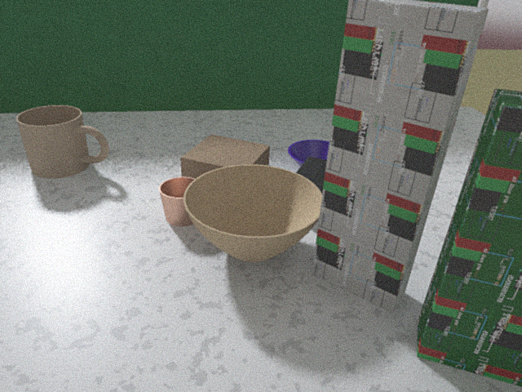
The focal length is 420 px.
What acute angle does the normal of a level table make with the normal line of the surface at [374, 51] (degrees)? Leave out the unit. 90
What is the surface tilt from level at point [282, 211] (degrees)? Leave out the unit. 51
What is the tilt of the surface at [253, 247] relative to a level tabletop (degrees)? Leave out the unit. 64
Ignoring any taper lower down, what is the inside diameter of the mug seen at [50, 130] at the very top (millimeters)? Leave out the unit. 74
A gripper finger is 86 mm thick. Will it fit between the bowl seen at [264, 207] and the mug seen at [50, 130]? yes
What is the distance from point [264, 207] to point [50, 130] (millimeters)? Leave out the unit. 282
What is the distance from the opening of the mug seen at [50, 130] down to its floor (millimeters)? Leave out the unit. 66
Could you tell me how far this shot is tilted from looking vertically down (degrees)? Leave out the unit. 59
